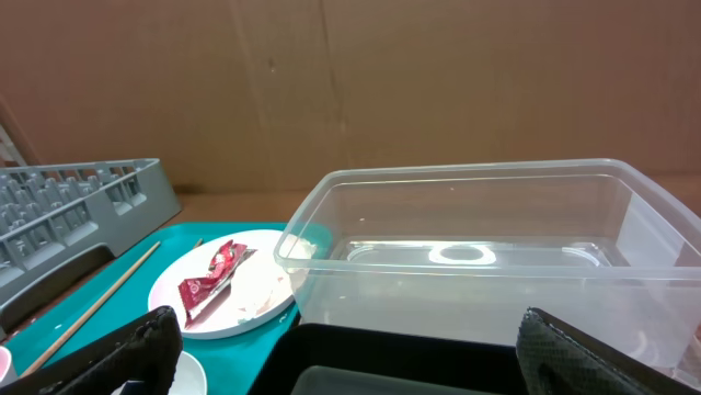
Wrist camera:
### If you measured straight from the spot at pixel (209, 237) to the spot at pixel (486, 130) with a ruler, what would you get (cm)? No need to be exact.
About 46cm.

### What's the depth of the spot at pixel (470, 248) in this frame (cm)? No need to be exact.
About 42cm.

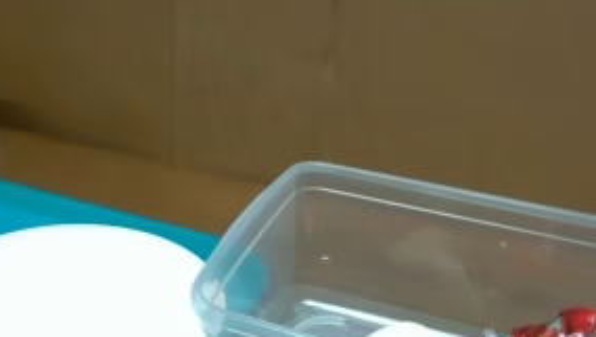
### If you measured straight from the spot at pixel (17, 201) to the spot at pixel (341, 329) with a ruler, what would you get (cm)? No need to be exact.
About 30cm.

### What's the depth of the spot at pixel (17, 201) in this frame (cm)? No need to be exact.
About 55cm.

